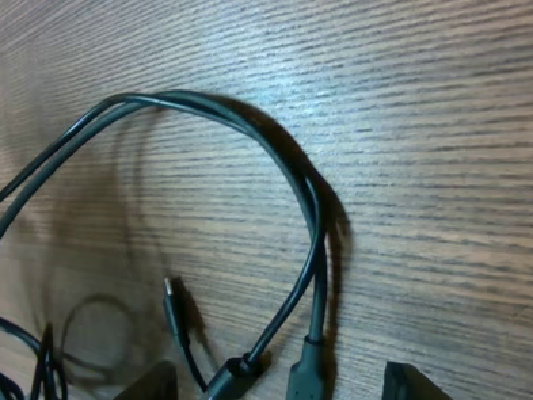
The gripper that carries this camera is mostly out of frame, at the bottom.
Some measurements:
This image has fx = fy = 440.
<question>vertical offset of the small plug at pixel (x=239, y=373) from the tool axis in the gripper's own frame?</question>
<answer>Go 41 mm down.</answer>
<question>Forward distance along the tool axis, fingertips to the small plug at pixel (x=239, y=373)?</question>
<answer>That'd be 45 mm.</answer>
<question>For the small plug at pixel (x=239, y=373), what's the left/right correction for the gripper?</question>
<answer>Estimate: 17 mm to the left.</answer>
